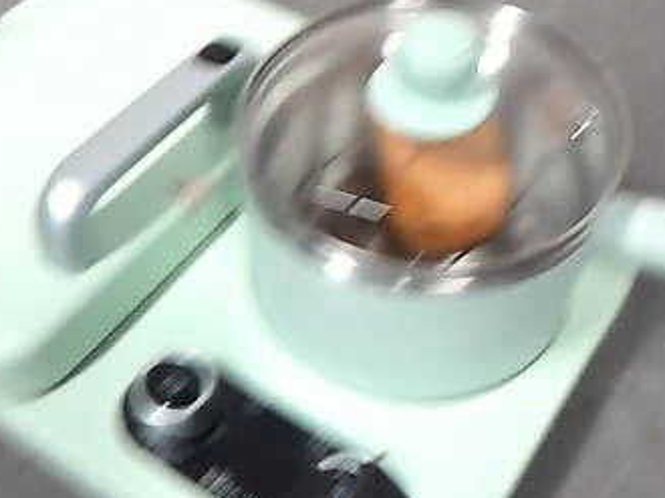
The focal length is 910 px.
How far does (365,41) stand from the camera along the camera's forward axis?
40.5cm

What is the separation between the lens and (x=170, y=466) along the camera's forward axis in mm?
367

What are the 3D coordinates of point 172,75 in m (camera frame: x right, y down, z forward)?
(-0.073, -0.079, 0.416)

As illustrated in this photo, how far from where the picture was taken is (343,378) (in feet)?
1.276

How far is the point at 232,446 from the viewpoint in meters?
0.373

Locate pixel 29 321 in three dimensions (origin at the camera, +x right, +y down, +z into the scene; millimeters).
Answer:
(-125, 30, 377)

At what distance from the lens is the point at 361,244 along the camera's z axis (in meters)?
0.409

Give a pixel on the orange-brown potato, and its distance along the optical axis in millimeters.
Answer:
(444, 194), 369 millimeters

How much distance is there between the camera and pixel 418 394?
38.6cm

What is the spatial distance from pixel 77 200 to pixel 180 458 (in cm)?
11.4

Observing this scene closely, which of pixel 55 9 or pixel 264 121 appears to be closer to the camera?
pixel 264 121

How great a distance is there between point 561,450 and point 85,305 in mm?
234

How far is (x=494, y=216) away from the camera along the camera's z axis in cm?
37.7

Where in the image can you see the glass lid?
(436, 81)

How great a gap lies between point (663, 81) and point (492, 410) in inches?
12.83

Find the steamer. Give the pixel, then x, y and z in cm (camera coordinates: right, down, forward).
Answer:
[385,313], at (2.0, 2.4, 34.2)

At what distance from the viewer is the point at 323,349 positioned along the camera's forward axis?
0.381m

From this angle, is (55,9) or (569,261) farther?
(55,9)

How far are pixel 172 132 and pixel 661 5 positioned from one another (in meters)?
0.422
